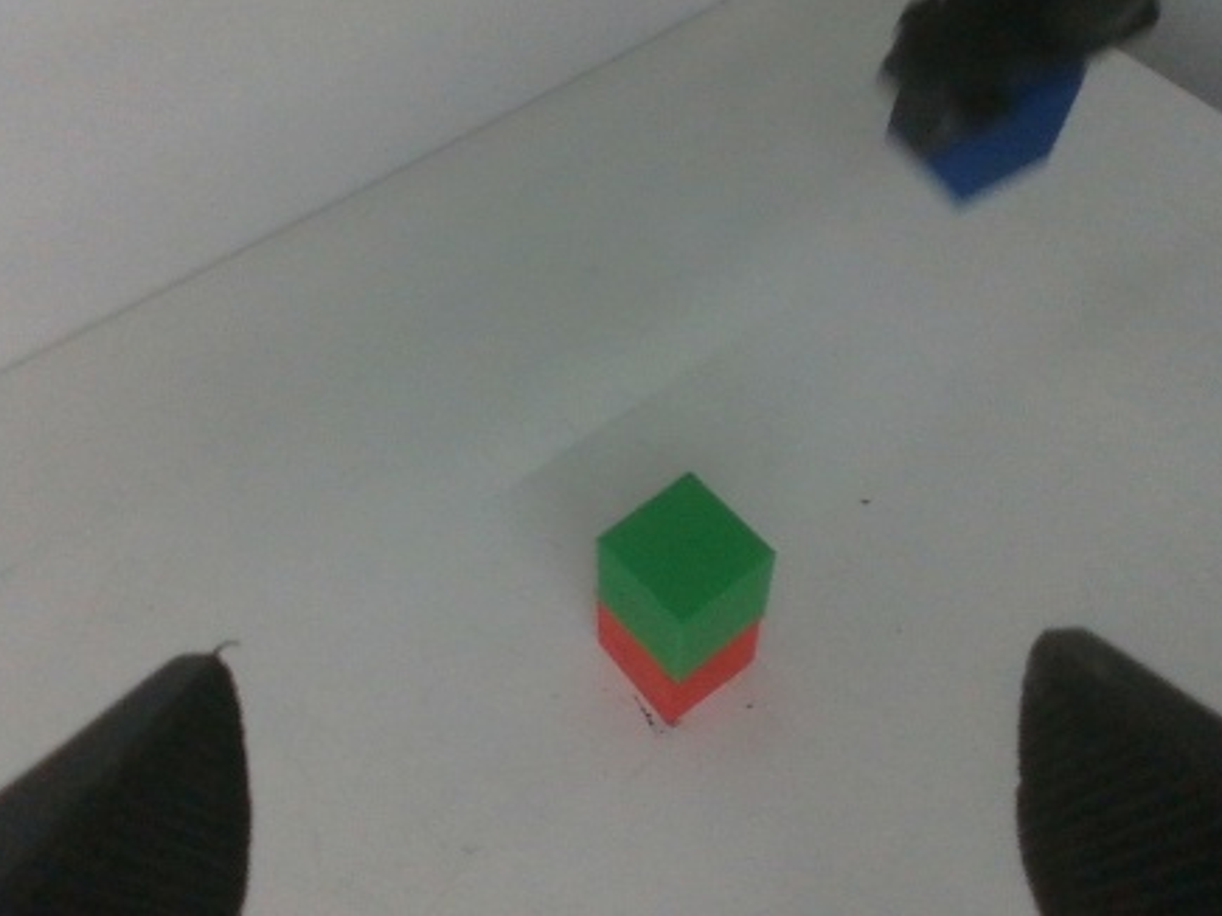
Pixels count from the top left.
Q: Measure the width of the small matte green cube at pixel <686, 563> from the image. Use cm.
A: Around 6.5 cm.
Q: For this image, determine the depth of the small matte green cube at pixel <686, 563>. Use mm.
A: Around 486 mm.
